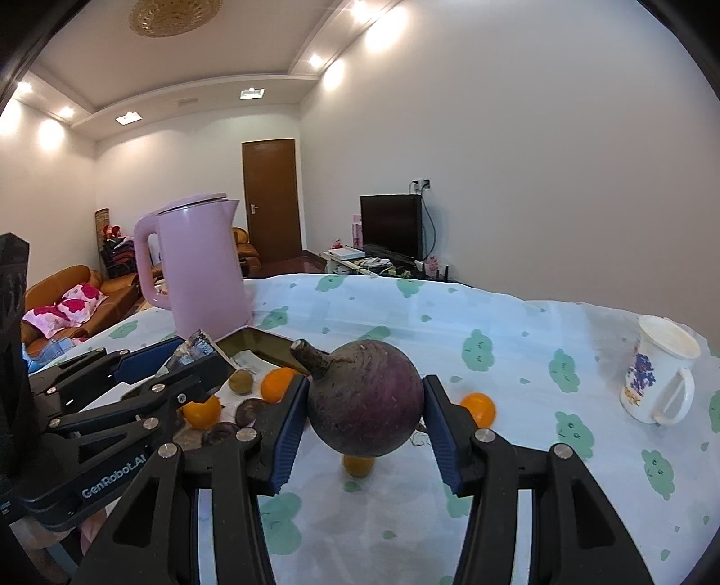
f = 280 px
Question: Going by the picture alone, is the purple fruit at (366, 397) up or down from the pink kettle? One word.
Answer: down

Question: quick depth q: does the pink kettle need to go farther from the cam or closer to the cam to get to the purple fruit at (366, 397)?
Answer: closer

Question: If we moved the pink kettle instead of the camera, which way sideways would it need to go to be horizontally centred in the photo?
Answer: right

